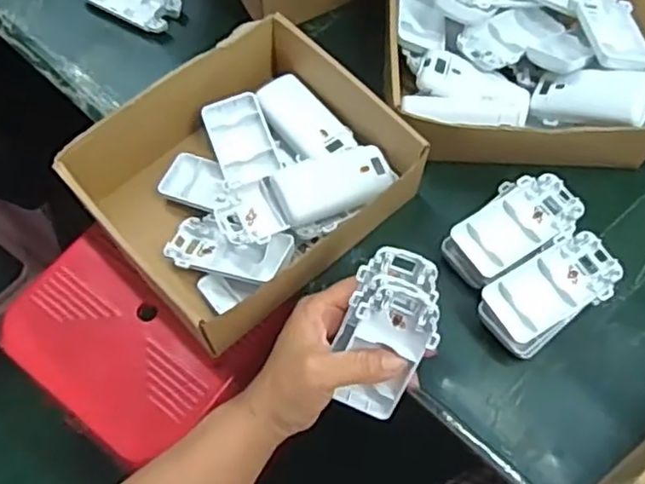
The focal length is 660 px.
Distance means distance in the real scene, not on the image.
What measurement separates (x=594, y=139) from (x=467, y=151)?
0.093 m

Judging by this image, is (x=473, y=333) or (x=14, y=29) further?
(x=14, y=29)

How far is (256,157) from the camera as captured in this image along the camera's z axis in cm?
52.2

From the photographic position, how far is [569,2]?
0.546 meters

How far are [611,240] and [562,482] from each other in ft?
0.608

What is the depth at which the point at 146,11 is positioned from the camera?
2.008 feet

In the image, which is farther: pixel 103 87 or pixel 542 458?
pixel 103 87

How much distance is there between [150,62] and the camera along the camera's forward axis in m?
0.601

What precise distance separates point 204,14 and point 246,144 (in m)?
0.185

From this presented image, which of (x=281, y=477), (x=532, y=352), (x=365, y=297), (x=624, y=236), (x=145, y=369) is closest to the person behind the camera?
(x=365, y=297)

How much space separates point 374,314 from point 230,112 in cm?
21.2

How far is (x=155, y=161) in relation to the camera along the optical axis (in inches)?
21.11

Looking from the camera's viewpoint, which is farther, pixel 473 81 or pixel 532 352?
pixel 473 81

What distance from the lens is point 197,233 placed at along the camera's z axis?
0.509m

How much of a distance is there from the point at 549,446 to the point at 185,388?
432 millimetres

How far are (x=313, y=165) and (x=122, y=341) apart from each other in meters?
0.384

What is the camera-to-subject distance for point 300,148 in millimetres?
520

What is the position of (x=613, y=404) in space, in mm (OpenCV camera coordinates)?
(203, 113, 463)

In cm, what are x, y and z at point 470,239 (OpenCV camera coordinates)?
(10.6, -0.2, 47.4)

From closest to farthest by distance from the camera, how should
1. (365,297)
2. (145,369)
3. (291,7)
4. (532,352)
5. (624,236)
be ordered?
(365,297) → (532,352) → (624,236) → (291,7) → (145,369)

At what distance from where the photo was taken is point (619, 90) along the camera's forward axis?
1.603 feet

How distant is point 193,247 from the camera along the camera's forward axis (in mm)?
509

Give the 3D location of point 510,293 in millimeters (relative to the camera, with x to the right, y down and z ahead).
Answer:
(130, 36, 457)
